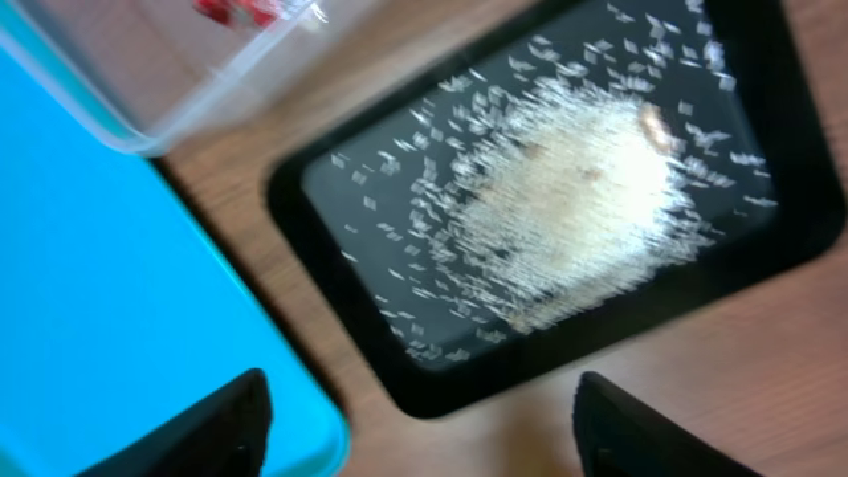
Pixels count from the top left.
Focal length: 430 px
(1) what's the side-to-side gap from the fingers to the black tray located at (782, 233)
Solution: Right by 0.214 m.
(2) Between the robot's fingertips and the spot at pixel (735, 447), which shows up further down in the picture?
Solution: The spot at pixel (735, 447).
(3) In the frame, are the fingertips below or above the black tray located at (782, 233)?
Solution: Below.
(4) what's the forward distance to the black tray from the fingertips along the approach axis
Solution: 0.161 m.
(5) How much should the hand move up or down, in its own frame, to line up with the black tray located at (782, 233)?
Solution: Down by 0.032 m.
